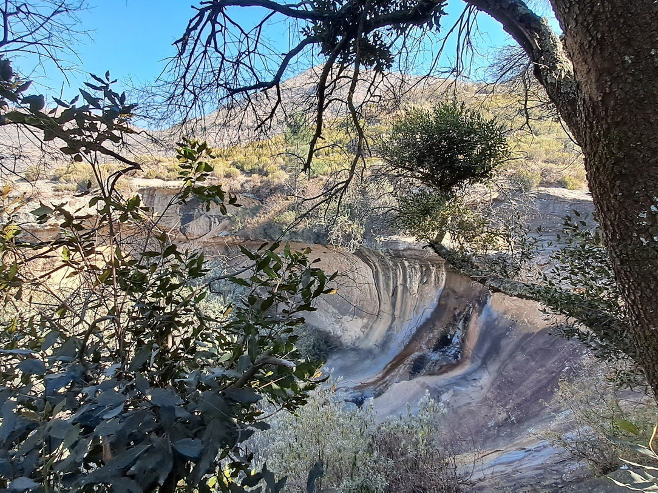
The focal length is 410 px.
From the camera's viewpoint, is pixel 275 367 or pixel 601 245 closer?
pixel 275 367

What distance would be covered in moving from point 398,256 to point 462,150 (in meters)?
3.20

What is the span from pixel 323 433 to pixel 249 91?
7.92 feet

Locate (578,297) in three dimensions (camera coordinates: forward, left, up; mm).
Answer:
(2598, -1644, -336)

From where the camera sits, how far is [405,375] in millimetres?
6305

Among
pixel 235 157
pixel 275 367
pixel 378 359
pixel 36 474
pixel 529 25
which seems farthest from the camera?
pixel 235 157

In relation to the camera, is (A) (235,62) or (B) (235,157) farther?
(B) (235,157)

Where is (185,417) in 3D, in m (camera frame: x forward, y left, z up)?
(0.56, 0.19, -0.23)

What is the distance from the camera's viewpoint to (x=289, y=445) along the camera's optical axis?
2.87m

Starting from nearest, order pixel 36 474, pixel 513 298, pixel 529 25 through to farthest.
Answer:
pixel 36 474
pixel 529 25
pixel 513 298

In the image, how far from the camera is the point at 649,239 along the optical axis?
1076 mm

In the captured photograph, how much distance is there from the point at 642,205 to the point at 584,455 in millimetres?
2094

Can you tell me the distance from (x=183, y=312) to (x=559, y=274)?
2648 mm

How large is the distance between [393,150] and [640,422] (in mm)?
2850

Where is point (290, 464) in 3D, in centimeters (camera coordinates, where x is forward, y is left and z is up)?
(260, 24, -139)

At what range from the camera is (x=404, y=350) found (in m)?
6.81

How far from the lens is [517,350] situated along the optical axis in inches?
216

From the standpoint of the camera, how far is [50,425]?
50cm

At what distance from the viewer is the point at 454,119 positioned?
367 cm

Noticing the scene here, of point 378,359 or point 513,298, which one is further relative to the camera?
point 378,359

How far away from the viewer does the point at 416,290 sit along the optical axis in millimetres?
6974

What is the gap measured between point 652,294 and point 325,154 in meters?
2.10

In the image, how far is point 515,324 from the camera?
18.8 feet
